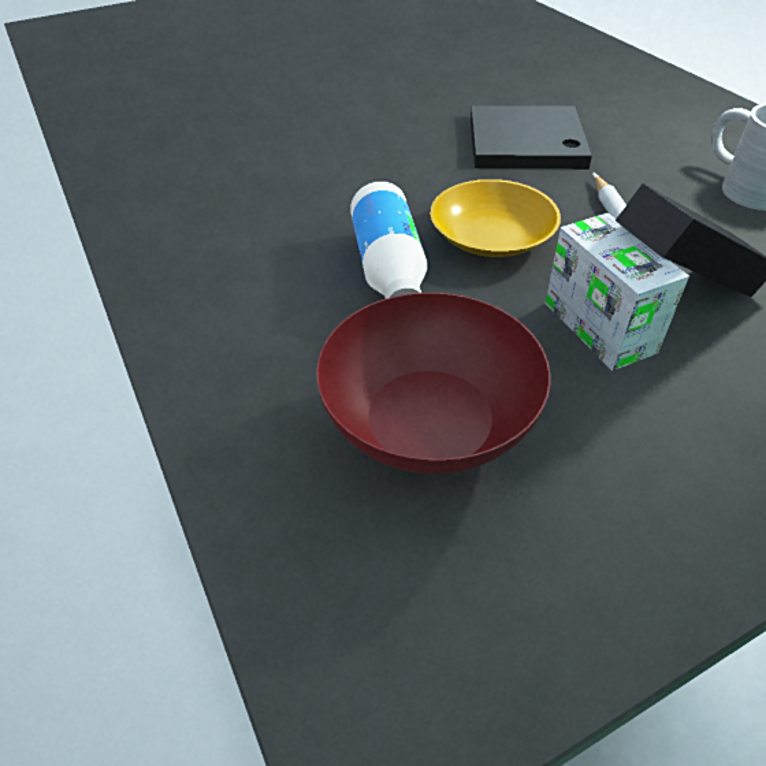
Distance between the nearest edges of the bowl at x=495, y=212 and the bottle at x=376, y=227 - 1.9 cm
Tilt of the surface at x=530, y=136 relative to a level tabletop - 0 degrees
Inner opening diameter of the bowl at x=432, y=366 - 15.7 cm
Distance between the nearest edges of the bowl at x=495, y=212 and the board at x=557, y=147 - 7.3 cm
